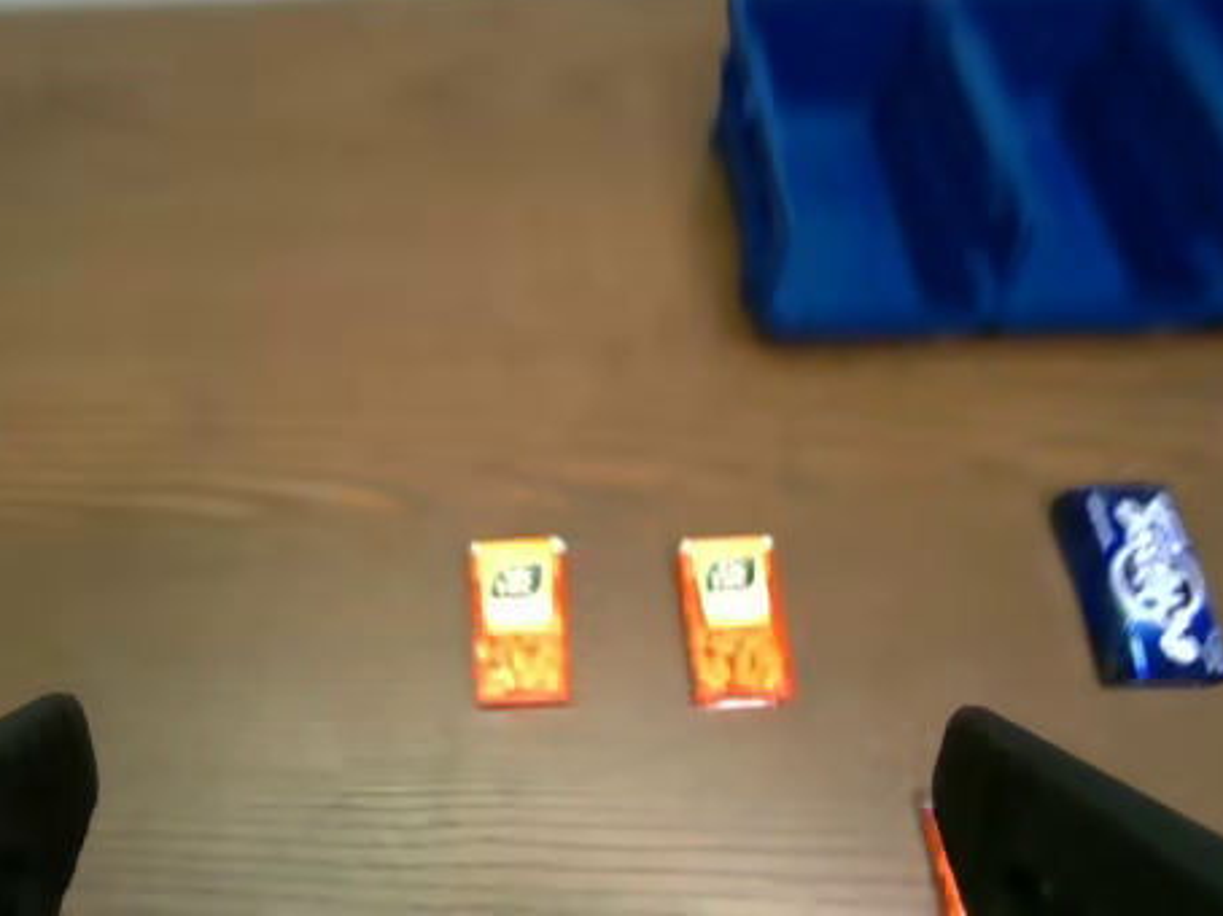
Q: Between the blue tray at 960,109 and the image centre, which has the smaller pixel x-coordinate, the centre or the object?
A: the centre
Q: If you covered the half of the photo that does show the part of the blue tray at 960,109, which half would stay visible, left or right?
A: left
